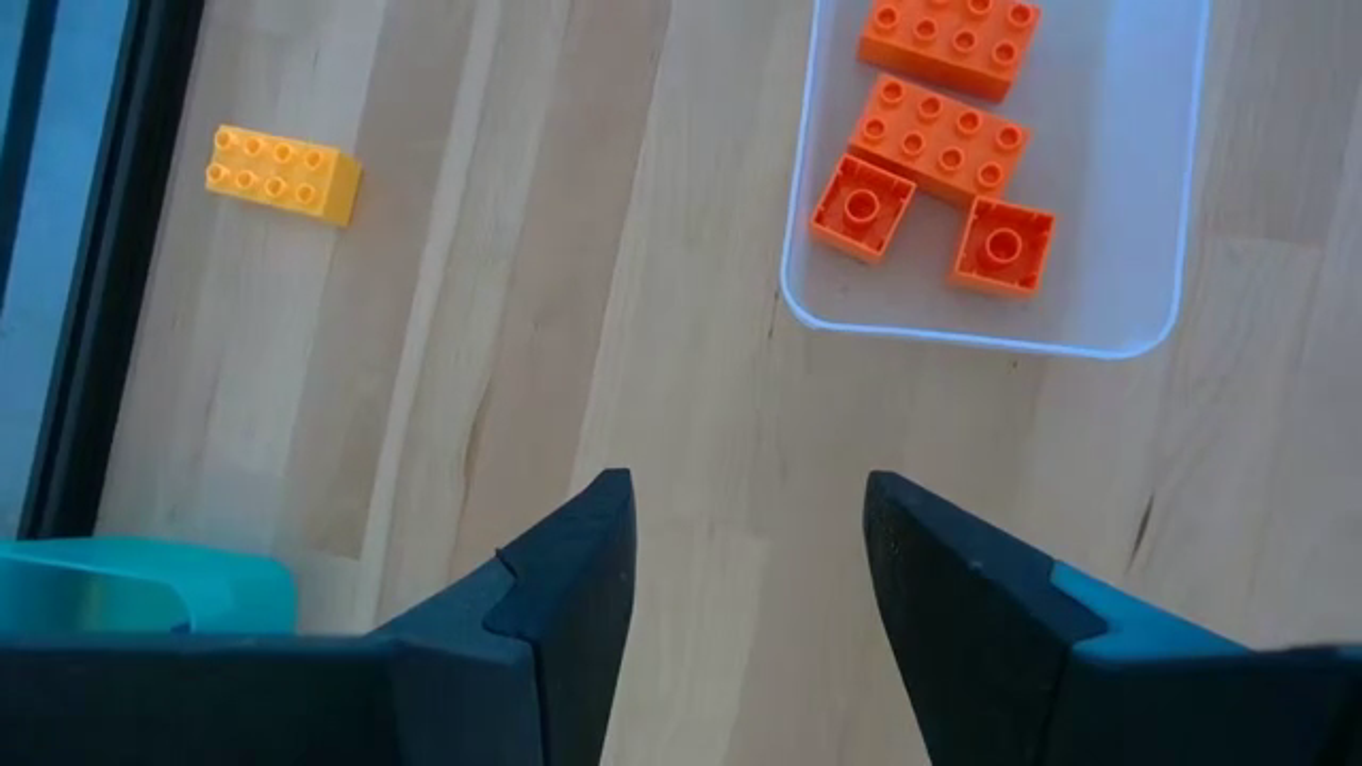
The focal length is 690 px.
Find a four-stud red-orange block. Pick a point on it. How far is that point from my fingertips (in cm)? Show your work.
Where the fingertips would meet: at (750, 511), depth ≈ 11.0 cm
Four-stud red-orange block: at (867, 194), depth ≈ 27.9 cm
Ahead = object depth - fingertip depth = 27.9 - 11.0 = 16.9 cm
Right of the fingertips ≈ 6.3 cm
Down from the fingertips ≈ -9.9 cm
Total distance = sqrt(ahead^2 + right^2 + down^2) = sqrt(16.9^2 + 6.3^2 + (-9.9)^2) = 20.6 cm
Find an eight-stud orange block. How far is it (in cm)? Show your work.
Pixel: (286, 173)
Edges: (213, 153), (354, 191)
Apparent size = sqrt((354 - 213)^2 + (191 - 153)^2) = 146 px
Real size ≈ 6.8 cm
Distance = focal length * real size / apparent size = 690 * 6.8 / 146 = 32.1 cm
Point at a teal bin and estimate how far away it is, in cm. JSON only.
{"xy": [196, 575], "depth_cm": 27.9}
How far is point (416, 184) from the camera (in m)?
0.33
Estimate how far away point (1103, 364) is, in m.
0.28
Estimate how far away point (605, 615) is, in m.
0.09
